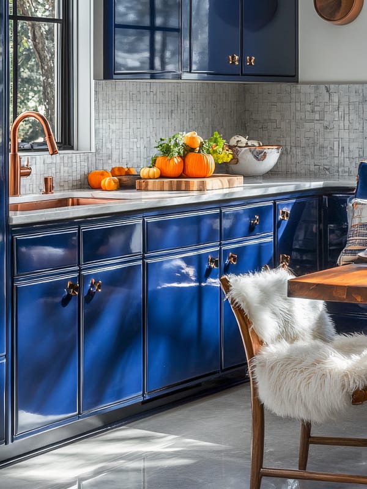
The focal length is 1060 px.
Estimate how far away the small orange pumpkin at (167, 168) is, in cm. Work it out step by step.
Endpoints: (154, 166), (183, 166)
True size ≈ 13.6 cm
Apparent size = 183 − 154 = 29 px
Distance from the camera = focal length × true size ÷ apparent size = 1060 × 13.6 ÷ 29 = 497.1 cm
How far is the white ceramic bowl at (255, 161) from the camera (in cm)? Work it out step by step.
Endpoints: (229, 162), (278, 161)
True size ≈ 25.9 cm
Apparent size = √((278 − 229)² + (162 − 161)²) = 49 px
Distance from the camera = focal length × true size ÷ apparent size = 1060 × 25.9 ÷ 49 = 560.3 cm
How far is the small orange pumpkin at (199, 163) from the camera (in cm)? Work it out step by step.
Endpoints: (183, 164), (215, 164)
True size ≈ 15.0 cm
Apparent size = 215 − 183 = 32 px
Distance from the camera = focal length × true size ÷ apparent size = 1060 × 15.0 ÷ 32 = 496.9 cm
